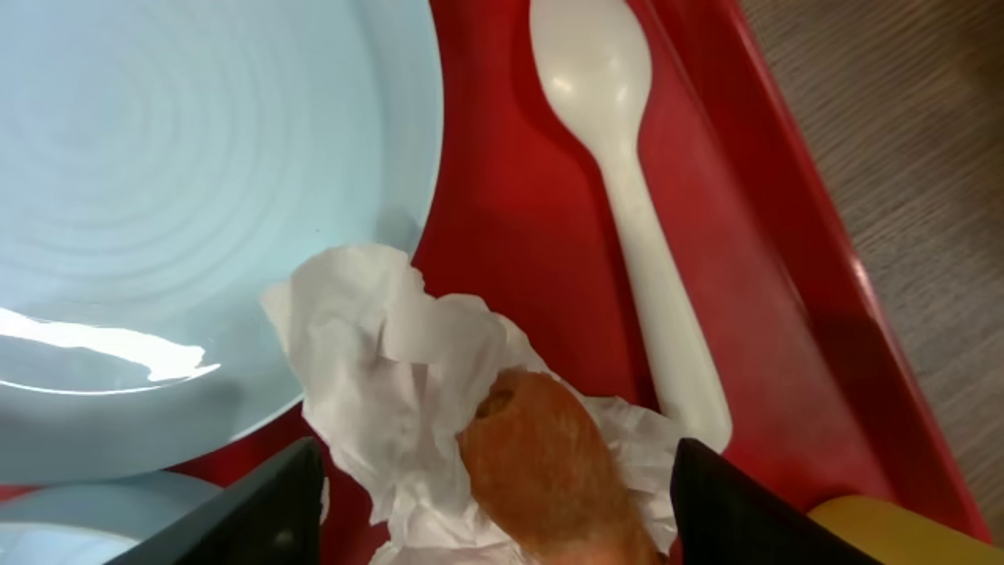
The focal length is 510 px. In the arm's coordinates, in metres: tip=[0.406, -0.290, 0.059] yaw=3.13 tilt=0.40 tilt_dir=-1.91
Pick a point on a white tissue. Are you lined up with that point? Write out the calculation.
White tissue: at (399, 353)
Where the gripper would land: (482, 412)
Offset right in the picture ~ -0.019 m
Offset up in the picture ~ 0.017 m
Picture right, in the arm's axes = (cos(yaw), sin(yaw)) = (cos(3.13), sin(3.13)) = (-1.000, 0.012)
Picture up, in the arm's axes = (-sin(yaw), cos(yaw)) = (-0.012, -1.000)
Move = offset right * picture right + offset up * picture up = -0.019 * (-1.000, 0.012) + 0.017 * (-0.012, -1.000) = (0.019, -0.017) m
New position = tip + move = (0.406, -0.290) + (0.019, -0.017) = (0.425, -0.307) m
Length of the move = sqrt(0.019**2 + (-0.017)**2) = 0.025 m
Lined up (within 0.02 m)? 0.025 >= 0.02, so no
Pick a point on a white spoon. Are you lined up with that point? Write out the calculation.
White spoon: at (590, 47)
Where the gripper would land: (482, 412)
Offset right in the picture ~ 0.033 m
Offset up in the picture ~ 0.097 m
Picture right, in the arm's axes = (cos(yaw), sin(yaw)) = (cos(3.13), sin(3.13)) = (-1.000, 0.012)
Picture up, in the arm's axes = (-sin(yaw), cos(yaw)) = (-0.012, -1.000)
Move = offset right * picture right + offset up * picture up = 0.033 * (-1.000, 0.012) + 0.097 * (-0.012, -1.000) = (-0.034, -0.097) m
New position = tip + move = (0.406, -0.290) + (-0.034, -0.097) = (0.372, -0.387) m
Length of the move = sqrt((-0.034)**2 + (-0.097)**2) = 0.103 m
Lined up (within 0.02 m)? 0.103 >= 0.02, so no
